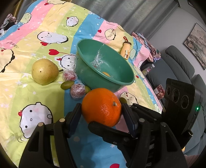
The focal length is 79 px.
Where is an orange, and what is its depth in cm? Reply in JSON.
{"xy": [101, 107], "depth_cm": 9.1}
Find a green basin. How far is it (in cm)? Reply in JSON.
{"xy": [105, 64], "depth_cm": 32.6}
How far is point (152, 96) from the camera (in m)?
0.469
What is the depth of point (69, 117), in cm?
7.8
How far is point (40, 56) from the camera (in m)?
0.172
